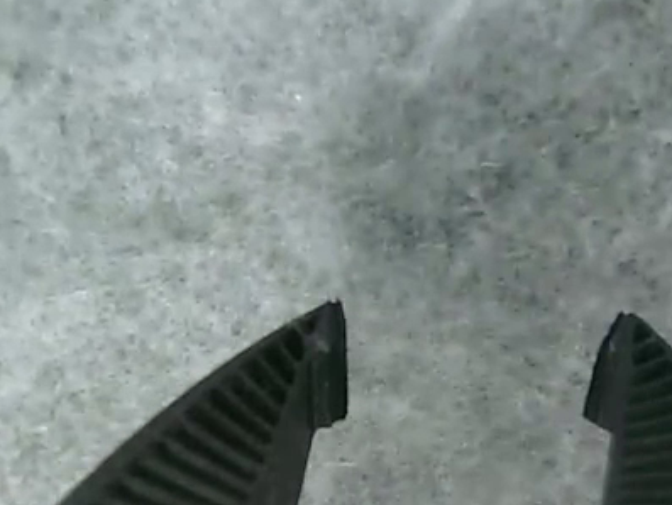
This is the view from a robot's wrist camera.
- Distance of the spot at pixel (183, 39) relative to the spot at pixel (14, 327) in mm?
= 61
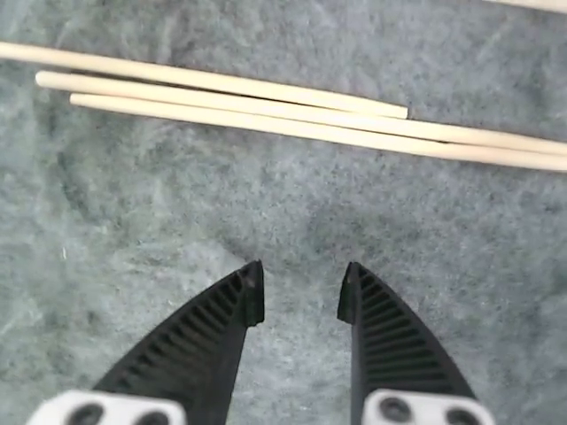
- Distance of the spot at pixel (51, 258) relative to the spot at pixel (335, 313) in mm?
= 115
